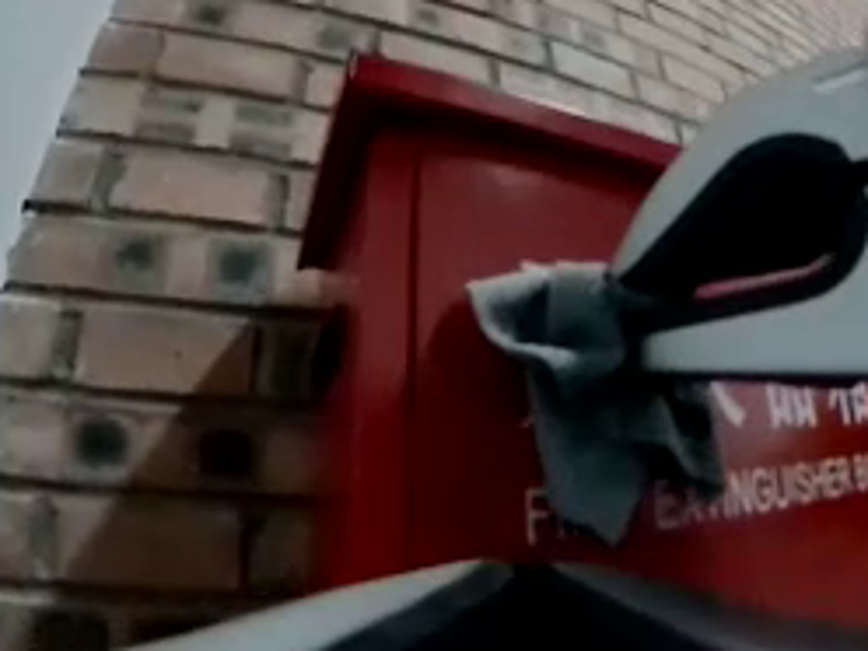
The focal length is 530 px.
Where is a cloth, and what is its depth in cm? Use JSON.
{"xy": [617, 425], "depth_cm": 16.3}
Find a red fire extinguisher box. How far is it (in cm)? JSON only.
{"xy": [446, 183], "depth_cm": 18.6}
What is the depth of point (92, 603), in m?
0.234
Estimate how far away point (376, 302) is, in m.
0.160
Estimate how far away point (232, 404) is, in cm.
30.8
